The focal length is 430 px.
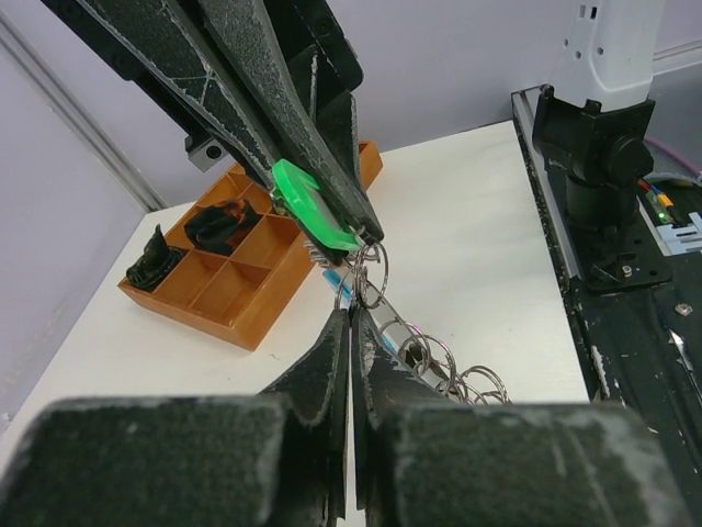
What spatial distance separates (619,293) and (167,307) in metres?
0.52

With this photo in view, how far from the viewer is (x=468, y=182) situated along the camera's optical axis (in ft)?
1.87

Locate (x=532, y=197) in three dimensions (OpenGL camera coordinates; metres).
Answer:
(0.209, 0.078, -0.510)

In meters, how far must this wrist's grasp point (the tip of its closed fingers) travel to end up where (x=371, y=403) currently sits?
0.08

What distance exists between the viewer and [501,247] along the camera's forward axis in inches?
18.68

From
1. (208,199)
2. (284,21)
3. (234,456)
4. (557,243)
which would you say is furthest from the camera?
(208,199)

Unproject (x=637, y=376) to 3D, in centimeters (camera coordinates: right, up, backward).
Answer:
(22.1, -8.9, -33.4)

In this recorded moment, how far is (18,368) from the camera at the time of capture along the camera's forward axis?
2.007 feet

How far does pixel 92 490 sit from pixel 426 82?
2.360ft

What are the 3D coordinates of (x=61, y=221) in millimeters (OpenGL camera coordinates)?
(-499, 70, -715)

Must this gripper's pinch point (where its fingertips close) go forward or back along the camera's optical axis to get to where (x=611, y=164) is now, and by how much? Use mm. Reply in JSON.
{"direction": "forward", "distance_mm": 196}

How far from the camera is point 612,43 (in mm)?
307

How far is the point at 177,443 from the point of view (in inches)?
1.24

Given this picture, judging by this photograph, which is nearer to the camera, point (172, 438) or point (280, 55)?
point (172, 438)

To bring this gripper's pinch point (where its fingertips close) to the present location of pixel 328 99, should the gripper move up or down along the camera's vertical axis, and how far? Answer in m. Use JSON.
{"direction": "up", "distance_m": 0.081}

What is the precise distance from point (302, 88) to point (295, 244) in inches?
15.31

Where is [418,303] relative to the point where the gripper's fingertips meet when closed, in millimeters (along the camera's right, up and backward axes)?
(68, -25, -314)

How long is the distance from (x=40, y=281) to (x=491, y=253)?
0.68 meters

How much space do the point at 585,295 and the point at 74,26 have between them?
1.361 ft

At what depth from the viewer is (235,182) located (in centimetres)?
72.9

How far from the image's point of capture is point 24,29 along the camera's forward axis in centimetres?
66.5

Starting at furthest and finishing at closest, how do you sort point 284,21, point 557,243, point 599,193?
point 557,243
point 599,193
point 284,21

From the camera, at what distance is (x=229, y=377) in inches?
19.16

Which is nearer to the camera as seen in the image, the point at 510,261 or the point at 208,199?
the point at 510,261

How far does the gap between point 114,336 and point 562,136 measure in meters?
0.62

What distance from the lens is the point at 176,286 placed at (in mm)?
588

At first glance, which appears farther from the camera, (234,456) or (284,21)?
(284,21)
